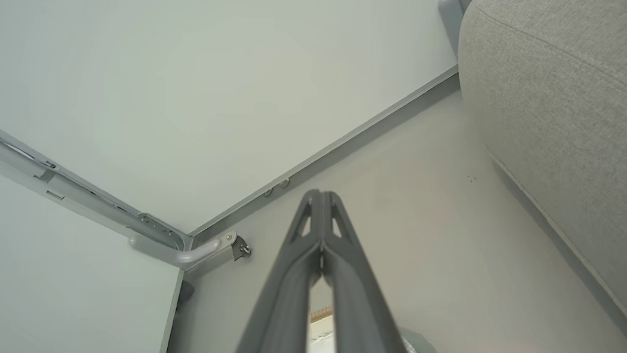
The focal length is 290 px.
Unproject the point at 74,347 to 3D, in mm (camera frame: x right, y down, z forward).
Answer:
(-469, 335, 551)

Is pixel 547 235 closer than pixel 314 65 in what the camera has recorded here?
Yes

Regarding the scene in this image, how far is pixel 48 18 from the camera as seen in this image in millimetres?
511

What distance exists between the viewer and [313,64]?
0.635 meters

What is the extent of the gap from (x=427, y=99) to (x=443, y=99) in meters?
0.046

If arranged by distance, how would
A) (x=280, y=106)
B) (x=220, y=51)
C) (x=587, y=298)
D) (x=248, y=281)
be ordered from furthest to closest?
(x=248, y=281)
(x=280, y=106)
(x=220, y=51)
(x=587, y=298)

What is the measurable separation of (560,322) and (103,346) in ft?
2.657

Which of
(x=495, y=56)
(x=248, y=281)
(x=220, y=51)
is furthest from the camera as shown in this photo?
(x=248, y=281)

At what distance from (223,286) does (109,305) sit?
27.5 centimetres

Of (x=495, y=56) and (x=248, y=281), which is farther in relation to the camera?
(x=248, y=281)

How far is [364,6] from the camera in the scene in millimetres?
570

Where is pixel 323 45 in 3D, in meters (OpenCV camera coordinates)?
(0.021, -0.275, 0.610)

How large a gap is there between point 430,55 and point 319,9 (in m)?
0.267

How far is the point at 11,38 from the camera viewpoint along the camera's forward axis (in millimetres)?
521

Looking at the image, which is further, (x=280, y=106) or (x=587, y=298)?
(x=280, y=106)

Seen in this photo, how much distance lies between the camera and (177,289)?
31.70 inches

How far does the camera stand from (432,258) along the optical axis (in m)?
0.525

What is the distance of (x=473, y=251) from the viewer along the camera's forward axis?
491 mm

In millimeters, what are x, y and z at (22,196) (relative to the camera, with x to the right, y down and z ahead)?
(-623, 42, 598)

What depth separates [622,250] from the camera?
21.9 cm

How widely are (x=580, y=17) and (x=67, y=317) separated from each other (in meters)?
0.883

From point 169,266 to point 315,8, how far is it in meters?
0.756

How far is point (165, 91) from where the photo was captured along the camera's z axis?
635mm
